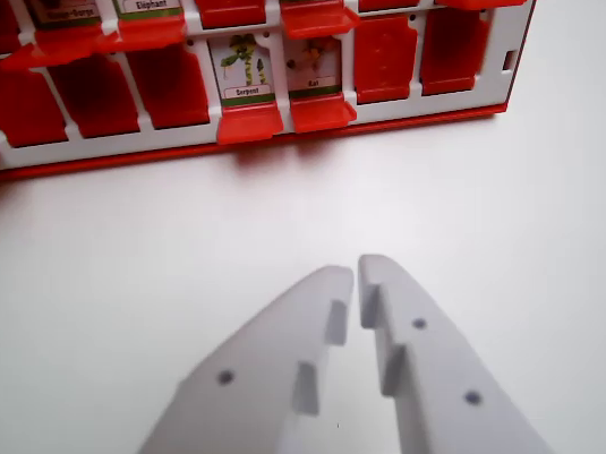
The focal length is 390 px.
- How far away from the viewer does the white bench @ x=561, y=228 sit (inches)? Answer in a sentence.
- The white bench @ x=561, y=228 is at a depth of 7.6 in.
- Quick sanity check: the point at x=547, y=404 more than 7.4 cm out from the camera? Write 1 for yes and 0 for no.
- 1
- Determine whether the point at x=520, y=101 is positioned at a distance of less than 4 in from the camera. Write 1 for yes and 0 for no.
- 0
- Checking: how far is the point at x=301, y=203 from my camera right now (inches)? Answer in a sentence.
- The point at x=301, y=203 sits 7.7 in from the camera.
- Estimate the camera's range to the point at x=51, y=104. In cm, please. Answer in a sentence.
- From the lens, the point at x=51, y=104 is about 17.1 cm away.
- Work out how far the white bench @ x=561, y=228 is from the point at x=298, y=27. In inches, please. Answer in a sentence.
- The estimated distance from the point at x=298, y=27 to the white bench @ x=561, y=228 is 6.3 in.
